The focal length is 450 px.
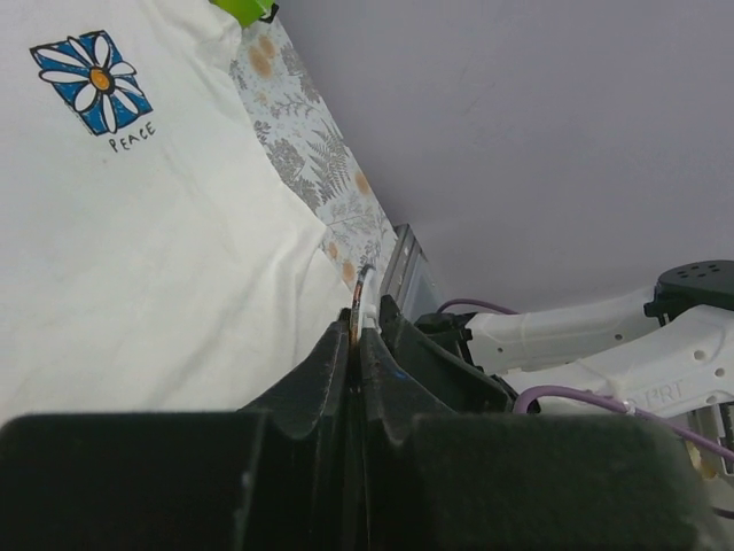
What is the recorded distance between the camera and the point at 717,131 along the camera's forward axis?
1.993 ft

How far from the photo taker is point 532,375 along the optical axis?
350mm

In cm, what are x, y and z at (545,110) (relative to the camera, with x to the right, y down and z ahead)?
(27.3, -24.5, 64.9)

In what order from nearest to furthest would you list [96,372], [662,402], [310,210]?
[96,372] → [662,402] → [310,210]

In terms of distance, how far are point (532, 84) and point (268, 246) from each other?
44.8 cm

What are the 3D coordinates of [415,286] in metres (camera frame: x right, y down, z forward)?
(0.103, 0.012, 0.807)

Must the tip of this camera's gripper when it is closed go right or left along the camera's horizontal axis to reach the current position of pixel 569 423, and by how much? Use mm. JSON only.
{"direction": "right", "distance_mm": 17}

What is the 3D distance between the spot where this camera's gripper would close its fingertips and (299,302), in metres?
0.356

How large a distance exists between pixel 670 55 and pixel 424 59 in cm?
31.4

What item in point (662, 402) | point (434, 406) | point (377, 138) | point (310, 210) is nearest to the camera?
point (434, 406)

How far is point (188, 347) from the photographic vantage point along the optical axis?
35.8 centimetres

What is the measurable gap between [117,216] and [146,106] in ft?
0.365

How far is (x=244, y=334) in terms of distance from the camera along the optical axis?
413 mm

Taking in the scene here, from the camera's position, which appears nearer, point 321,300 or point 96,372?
point 96,372

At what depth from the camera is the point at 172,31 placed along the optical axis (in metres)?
0.424

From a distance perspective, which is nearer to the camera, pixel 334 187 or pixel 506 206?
pixel 334 187

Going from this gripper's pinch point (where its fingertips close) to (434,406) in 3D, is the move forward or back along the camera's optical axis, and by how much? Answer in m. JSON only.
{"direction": "back", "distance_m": 0.069}

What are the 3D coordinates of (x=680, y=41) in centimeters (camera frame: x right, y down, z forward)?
(40.4, -29.8, 55.7)

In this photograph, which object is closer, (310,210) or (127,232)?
(127,232)

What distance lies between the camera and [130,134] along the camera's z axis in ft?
1.182

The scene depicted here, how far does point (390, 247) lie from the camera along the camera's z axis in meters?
0.753

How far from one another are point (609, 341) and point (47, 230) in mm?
482

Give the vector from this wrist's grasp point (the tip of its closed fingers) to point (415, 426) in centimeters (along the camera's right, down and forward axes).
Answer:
(0.6, -0.7, -11.5)

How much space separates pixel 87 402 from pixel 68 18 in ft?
0.937

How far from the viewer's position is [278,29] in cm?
61.5

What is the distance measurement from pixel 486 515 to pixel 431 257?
0.843 meters

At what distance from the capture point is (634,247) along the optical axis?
0.743 metres
